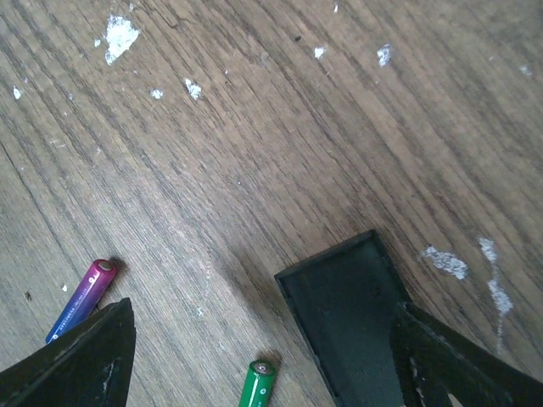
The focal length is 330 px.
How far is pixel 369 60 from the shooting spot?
0.12 m

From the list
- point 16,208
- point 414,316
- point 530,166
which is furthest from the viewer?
point 16,208

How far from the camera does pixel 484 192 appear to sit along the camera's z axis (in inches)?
4.45

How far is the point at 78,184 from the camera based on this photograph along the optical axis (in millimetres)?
149

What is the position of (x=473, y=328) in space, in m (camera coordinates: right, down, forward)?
(0.071, 0.043, 0.114)

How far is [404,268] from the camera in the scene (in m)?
0.12

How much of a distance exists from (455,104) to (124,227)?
5.47 inches

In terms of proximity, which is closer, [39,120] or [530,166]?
[530,166]

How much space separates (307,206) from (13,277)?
144 millimetres

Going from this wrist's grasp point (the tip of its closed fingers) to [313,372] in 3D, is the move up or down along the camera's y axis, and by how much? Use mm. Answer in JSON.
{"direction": "down", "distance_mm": 30}

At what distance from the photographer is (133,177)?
0.14m

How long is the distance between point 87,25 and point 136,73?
0.04 m

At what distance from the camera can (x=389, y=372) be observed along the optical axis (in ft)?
0.39

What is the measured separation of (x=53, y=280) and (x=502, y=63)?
20.2 centimetres

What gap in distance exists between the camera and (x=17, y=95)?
156mm

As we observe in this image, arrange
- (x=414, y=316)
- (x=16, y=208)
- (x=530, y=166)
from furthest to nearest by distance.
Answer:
(x=16, y=208) > (x=530, y=166) > (x=414, y=316)

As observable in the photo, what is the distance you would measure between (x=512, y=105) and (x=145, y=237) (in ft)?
0.48

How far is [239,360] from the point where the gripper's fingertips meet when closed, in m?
0.05

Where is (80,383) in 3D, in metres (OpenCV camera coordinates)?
(-0.040, 0.038, 0.070)

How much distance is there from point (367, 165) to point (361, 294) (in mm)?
47

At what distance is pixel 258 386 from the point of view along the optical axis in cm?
12.1

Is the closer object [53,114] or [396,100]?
[396,100]

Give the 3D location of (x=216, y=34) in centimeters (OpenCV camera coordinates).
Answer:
(-2.2, -6.9, 13.4)

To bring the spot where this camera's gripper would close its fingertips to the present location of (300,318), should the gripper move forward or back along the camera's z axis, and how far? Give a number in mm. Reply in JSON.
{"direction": "forward", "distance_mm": 28}

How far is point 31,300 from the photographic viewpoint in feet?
0.51

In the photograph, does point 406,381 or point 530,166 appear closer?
point 406,381

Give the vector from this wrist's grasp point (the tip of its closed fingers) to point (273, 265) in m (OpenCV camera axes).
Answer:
(0.000, -0.010, 0.034)
